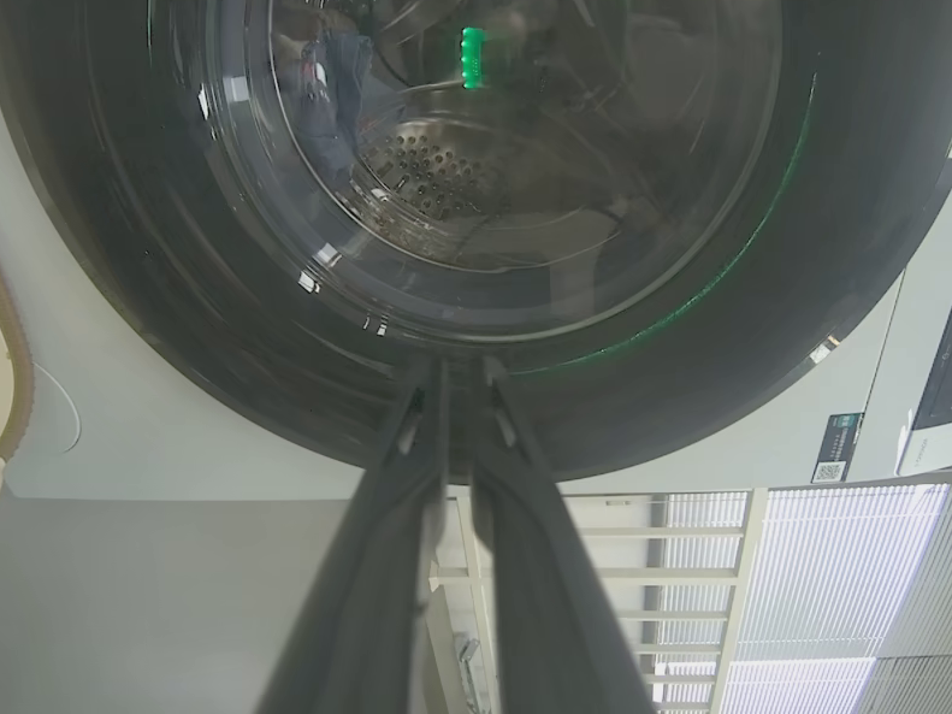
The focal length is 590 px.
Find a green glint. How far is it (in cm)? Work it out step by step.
Position in the image: (469, 31)
Opposite edges: (471, 89), (473, 28)
Apparent span = √((473 - 471)² + (89 - 28)²) = 61 px
Real span ≈ 3.5 cm
Distance from the camera = focal length · real span / apparent span = 590 · 3.5 / 61 = 33.9 cm
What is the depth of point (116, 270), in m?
0.342
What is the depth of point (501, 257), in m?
0.405
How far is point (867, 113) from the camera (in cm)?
29.4
